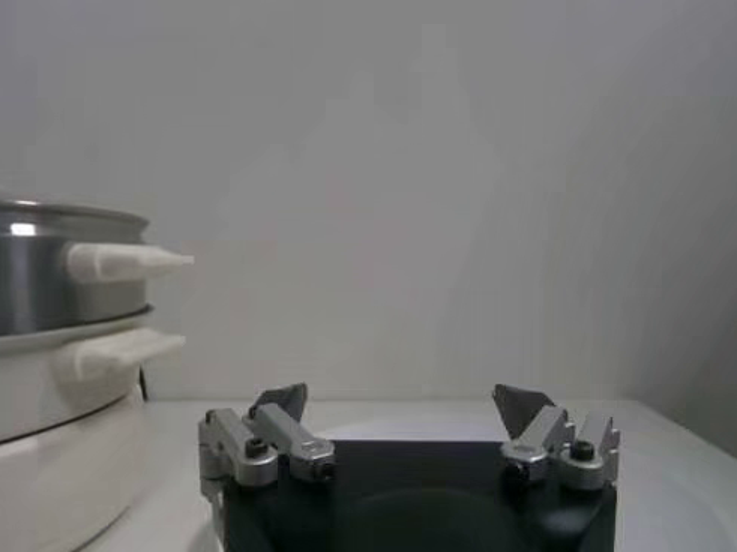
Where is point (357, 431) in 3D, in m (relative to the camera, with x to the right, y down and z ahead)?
(-0.009, 0.143, 0.452)

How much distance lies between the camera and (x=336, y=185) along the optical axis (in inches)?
25.12

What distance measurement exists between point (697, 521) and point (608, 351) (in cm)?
36.3

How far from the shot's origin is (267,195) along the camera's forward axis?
64.4cm

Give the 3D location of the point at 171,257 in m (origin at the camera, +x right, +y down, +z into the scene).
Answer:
(-0.136, -0.013, 0.344)

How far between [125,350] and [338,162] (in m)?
0.40

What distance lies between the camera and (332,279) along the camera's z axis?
0.65m

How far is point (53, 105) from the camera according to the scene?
0.65m

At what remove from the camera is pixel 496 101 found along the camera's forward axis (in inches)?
24.35

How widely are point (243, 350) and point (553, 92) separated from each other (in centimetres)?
51.9

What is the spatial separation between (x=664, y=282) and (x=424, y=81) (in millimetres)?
403

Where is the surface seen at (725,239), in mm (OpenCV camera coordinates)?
(459, -47, 616)

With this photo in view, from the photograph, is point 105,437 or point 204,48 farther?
point 204,48

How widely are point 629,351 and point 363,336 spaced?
1.145 ft

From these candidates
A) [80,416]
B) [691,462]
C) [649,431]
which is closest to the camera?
[80,416]

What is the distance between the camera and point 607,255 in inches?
24.62

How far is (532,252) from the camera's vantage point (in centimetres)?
63.0

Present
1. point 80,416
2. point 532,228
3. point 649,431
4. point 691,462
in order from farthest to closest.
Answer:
point 532,228
point 649,431
point 691,462
point 80,416

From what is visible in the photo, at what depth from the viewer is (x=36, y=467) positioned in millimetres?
282

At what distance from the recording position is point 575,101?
61.3cm

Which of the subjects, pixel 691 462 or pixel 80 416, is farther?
pixel 691 462

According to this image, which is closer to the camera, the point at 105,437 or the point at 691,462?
the point at 105,437

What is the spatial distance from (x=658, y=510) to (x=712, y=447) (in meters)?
0.22
